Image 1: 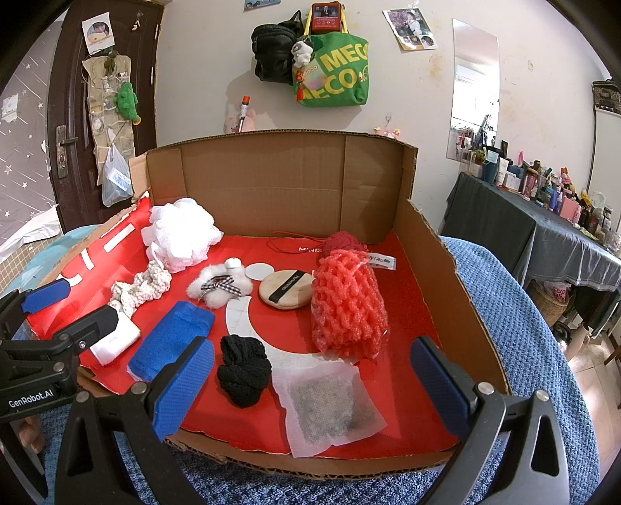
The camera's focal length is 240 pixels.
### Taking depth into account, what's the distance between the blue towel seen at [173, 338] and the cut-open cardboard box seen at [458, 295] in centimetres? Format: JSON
{"answer_cm": 19.3}

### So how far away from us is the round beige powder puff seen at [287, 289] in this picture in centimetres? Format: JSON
{"answer_cm": 20.8}

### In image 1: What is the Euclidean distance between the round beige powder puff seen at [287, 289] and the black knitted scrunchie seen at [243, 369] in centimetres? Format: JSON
{"answer_cm": 9.5}

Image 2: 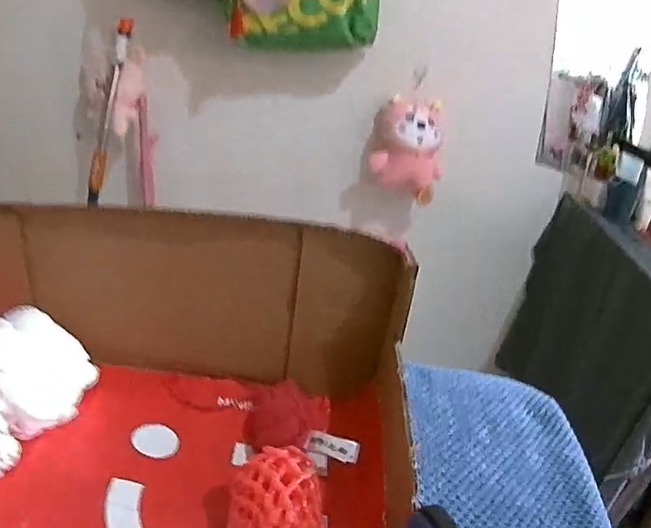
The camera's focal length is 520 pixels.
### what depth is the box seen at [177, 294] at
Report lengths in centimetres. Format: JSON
{"answer_cm": 36.1}

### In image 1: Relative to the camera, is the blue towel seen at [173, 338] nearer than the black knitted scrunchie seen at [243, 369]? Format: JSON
{"answer": false}

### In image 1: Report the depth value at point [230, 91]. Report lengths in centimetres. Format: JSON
{"answer_cm": 95.4}

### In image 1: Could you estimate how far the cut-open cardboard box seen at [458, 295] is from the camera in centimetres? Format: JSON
{"answer_cm": 12.3}

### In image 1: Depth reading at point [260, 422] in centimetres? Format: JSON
{"answer_cm": 11.9}

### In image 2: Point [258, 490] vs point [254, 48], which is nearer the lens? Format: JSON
{"answer": "point [258, 490]"}

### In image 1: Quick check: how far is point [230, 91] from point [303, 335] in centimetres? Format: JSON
{"answer_cm": 133.5}

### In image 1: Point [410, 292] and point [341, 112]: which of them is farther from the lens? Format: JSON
{"answer": "point [341, 112]"}

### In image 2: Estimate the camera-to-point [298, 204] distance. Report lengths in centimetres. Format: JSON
{"answer_cm": 133.6}

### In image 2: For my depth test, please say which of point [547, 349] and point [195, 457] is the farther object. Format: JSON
{"answer": "point [547, 349]"}

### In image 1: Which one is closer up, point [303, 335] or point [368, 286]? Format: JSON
{"answer": "point [368, 286]"}

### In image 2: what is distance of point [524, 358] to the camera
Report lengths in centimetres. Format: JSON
{"answer_cm": 131.0}

